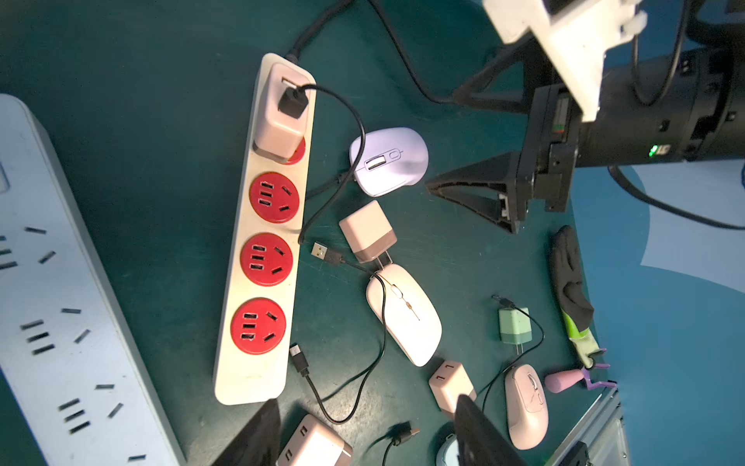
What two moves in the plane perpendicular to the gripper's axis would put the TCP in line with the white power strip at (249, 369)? left 8.0cm, down 5.9cm
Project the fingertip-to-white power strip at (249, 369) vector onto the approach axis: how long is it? approximately 6.3cm
